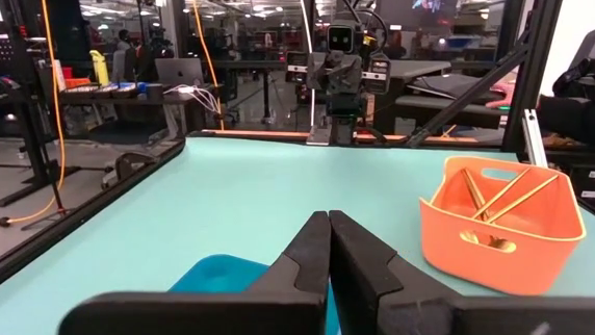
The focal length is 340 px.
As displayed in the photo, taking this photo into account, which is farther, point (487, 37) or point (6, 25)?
point (487, 37)

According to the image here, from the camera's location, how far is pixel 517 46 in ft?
2.197

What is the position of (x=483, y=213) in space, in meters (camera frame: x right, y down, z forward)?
(0.233, 0.058, 0.424)

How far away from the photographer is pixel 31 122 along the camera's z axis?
106.20 inches

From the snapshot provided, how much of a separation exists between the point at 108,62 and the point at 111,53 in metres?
0.106

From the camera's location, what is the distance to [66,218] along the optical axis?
456 mm

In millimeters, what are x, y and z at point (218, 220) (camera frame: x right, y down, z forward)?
(-114, 76, 487)

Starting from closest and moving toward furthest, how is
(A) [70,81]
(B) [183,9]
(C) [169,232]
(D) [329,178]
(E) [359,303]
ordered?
(E) [359,303]
(C) [169,232]
(D) [329,178]
(A) [70,81]
(B) [183,9]

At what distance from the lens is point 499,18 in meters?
3.447

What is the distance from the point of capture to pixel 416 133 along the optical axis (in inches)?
29.66

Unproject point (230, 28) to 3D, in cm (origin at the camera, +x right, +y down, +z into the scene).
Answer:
(-77.1, -159.3, 383.1)

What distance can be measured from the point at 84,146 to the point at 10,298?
3.776 m

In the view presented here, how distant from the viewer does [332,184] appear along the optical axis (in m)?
0.607

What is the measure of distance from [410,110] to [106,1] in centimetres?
379.4

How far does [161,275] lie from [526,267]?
14.81 inches

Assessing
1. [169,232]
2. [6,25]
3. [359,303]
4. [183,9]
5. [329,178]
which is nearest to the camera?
[359,303]

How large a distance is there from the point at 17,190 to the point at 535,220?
357.2cm

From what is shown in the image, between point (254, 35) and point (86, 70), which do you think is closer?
point (86, 70)

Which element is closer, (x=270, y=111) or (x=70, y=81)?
(x=70, y=81)

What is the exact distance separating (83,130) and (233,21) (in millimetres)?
1962

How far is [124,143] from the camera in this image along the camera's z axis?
277.0 centimetres

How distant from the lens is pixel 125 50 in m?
2.929

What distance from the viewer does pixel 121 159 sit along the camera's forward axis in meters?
0.665
